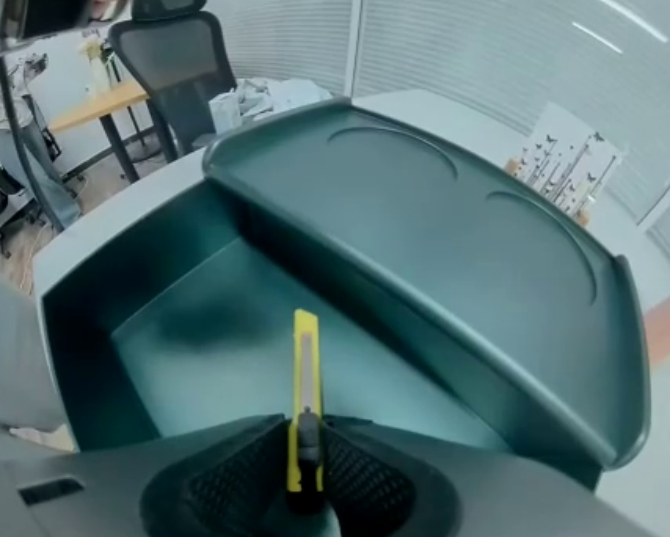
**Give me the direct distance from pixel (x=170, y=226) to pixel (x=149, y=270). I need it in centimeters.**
approx. 3.1 cm

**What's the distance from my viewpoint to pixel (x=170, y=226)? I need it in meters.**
approx. 0.115 m

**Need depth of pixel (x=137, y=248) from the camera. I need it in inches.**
approx. 4.1 in

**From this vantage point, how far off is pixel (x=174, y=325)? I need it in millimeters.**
approx. 120 mm

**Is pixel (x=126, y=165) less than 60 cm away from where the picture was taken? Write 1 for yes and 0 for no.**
0

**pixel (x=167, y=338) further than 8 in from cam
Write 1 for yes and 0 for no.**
0

